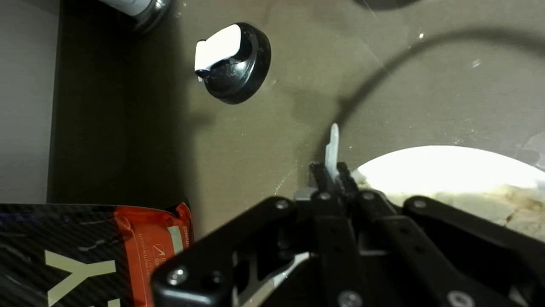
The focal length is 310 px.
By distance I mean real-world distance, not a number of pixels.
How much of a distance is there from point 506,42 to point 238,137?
0.256 metres

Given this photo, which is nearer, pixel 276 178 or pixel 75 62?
pixel 276 178

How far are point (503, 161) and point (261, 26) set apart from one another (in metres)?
0.300

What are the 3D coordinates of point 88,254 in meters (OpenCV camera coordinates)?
(-0.164, 0.089, 0.276)

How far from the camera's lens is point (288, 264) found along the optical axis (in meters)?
0.122

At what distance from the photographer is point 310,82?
314mm

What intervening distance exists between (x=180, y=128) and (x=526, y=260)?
0.407 metres

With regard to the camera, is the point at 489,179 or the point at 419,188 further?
the point at 419,188

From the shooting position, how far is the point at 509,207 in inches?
5.70

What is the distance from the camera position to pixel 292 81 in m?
0.328

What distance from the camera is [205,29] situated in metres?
0.443

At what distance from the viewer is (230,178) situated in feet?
1.179

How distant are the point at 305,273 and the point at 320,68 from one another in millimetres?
253

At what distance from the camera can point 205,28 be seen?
0.442m

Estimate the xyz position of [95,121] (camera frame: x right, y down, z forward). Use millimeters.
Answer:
(-293, -53, 511)

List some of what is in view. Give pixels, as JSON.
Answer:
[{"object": "scoop", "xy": [333, 149]}]

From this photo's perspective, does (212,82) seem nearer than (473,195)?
No

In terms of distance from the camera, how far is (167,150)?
0.447m
